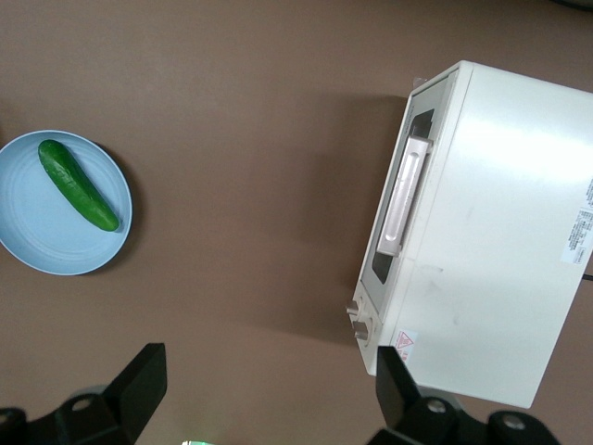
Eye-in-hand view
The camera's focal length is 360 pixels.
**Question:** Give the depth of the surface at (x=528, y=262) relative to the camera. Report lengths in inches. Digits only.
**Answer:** 15.4

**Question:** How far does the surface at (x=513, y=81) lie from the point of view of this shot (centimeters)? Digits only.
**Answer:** 36.0

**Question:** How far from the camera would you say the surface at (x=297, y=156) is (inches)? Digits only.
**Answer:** 22.5

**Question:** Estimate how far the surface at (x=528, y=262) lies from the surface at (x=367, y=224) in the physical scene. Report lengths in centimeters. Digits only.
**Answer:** 25.0

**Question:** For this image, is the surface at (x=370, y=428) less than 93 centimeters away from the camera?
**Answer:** Yes

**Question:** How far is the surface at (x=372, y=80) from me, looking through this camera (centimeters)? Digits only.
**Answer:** 55.4

